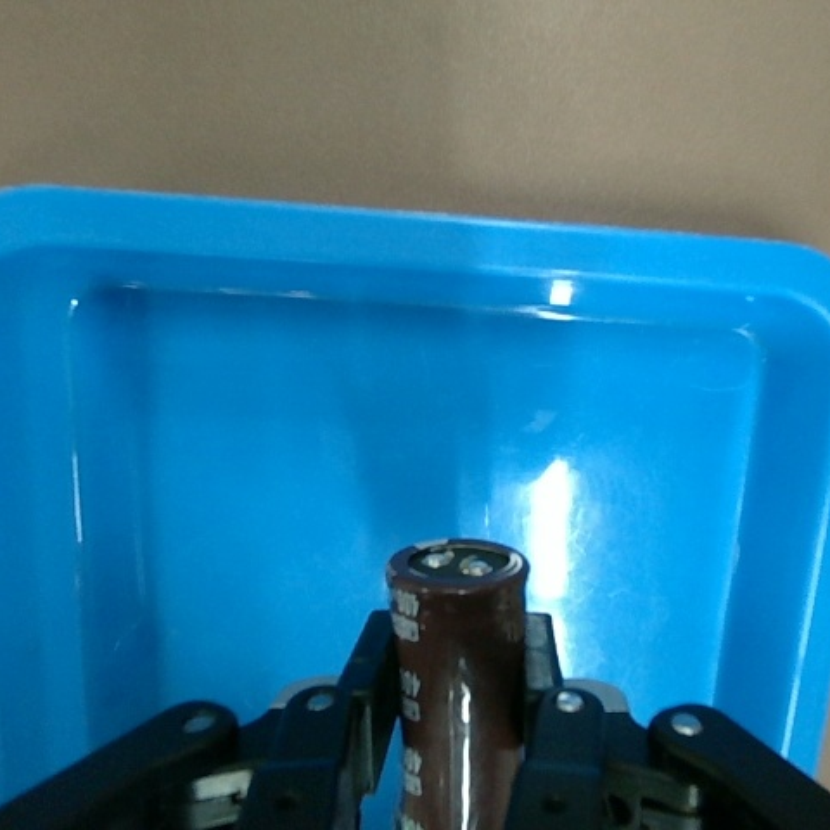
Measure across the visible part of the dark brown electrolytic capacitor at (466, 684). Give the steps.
Actual size ≈ 2.3 cm
Opposite edges: (402, 684), (521, 684)
Size in the image = 521 − 402 = 119 px
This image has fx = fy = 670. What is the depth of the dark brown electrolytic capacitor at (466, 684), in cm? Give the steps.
Depth = focal length × actual size / size in the image = 670 × 2.3 / 119 = 12.9 cm
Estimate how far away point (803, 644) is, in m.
0.206
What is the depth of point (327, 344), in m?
0.204
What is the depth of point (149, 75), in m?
0.190
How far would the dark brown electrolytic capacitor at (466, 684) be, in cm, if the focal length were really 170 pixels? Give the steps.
Depth = focal length × actual size / size in the image = 170 × 2.3 / 119 = 3.3 cm
